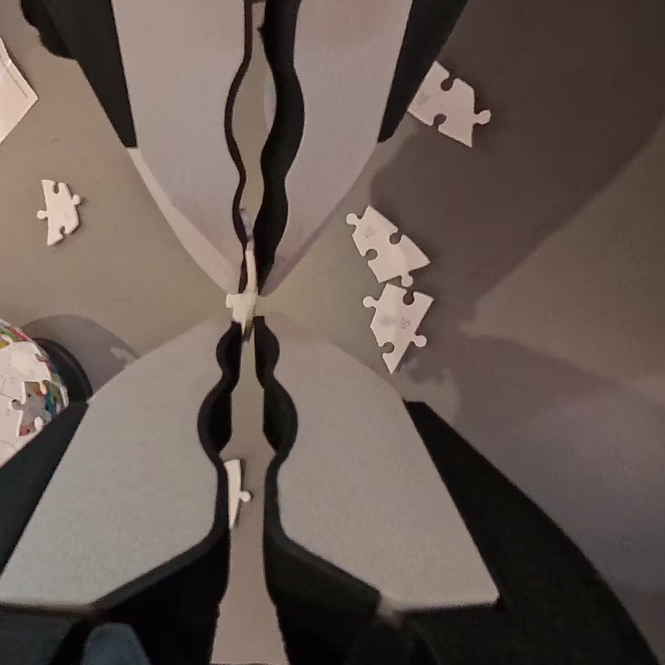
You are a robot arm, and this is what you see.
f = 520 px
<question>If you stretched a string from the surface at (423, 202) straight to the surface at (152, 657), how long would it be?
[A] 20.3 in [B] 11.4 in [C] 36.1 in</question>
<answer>B</answer>
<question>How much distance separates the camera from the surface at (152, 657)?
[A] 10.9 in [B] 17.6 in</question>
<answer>A</answer>
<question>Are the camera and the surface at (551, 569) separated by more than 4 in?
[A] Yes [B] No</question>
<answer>B</answer>
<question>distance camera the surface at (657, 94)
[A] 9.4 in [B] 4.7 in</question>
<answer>A</answer>
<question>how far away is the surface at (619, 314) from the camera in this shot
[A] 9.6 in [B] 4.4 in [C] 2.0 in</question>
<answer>A</answer>
